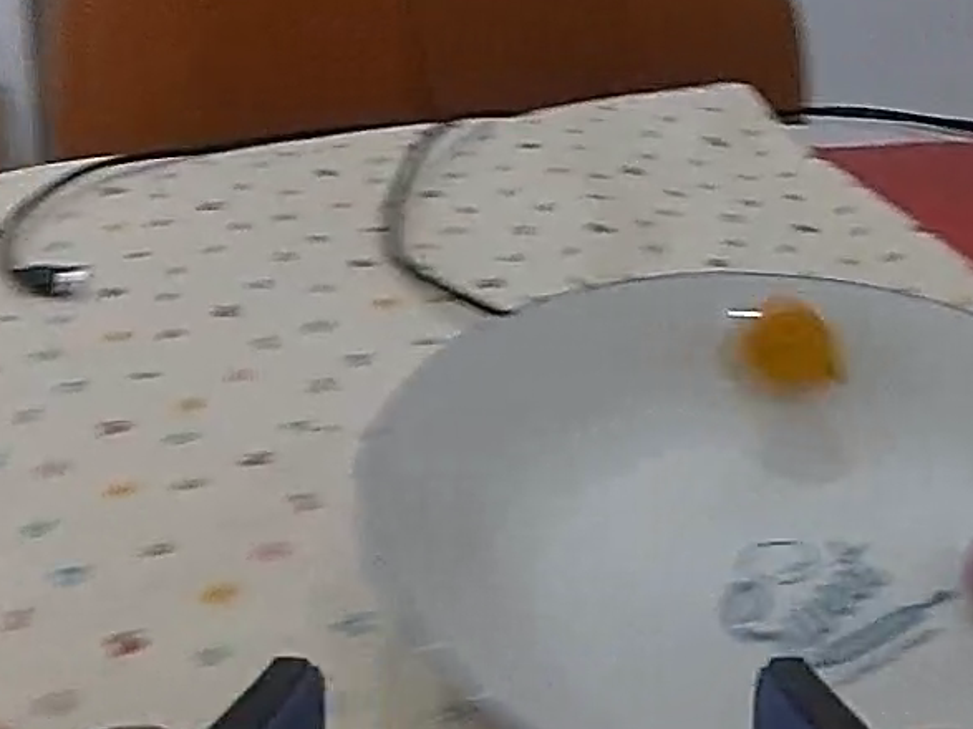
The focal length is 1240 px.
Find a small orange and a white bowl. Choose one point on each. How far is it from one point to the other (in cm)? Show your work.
Small orange: pixel (784, 343), depth ~ 34.0 cm
White bowl: pixel (590, 524), depth ~ 30.2 cm
Difference in the image plane ~ 7.2 cm
Depth difference = 34.0 - 30.2 = 3.8 cm
Total distance = sqrt(difference in the image plane**2 + depth difference**2) = sqrt(7.2**2 + 3.8**2) = 8.1 cm
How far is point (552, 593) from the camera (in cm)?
28.0
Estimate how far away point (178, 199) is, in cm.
47.1
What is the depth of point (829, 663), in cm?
26.9
